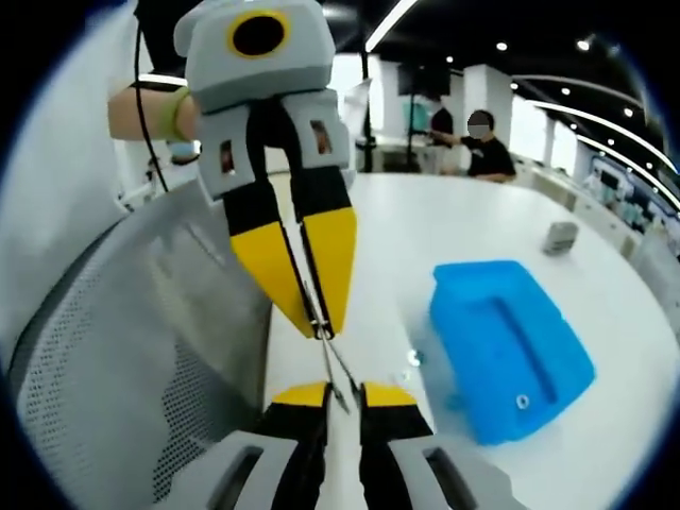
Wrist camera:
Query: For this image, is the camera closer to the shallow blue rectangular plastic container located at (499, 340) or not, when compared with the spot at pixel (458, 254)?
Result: Yep.
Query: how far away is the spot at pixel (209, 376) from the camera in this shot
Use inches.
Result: Approx. 6.0in.
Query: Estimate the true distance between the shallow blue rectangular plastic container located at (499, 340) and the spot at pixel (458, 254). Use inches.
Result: Approx. 6.4in.
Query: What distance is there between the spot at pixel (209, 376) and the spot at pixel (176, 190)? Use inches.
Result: Approx. 7.2in.
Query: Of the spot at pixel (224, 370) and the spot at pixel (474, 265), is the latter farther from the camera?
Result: Yep.
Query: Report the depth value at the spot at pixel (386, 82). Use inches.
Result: Approx. 109.4in.
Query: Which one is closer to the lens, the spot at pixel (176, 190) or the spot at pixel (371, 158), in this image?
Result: The spot at pixel (176, 190).
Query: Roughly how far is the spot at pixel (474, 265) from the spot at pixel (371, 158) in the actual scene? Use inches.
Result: Approx. 31.2in.
